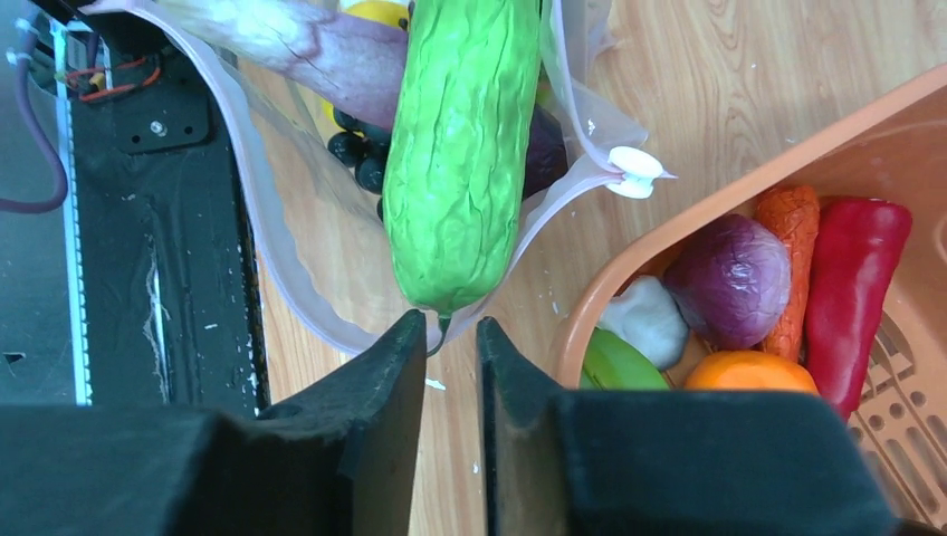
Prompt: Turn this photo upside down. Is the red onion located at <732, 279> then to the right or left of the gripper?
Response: left

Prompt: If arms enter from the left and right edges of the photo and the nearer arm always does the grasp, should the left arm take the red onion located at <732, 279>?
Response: no

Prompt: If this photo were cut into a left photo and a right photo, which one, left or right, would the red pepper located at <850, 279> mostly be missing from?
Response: left

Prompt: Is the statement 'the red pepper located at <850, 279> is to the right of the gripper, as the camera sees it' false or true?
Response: true

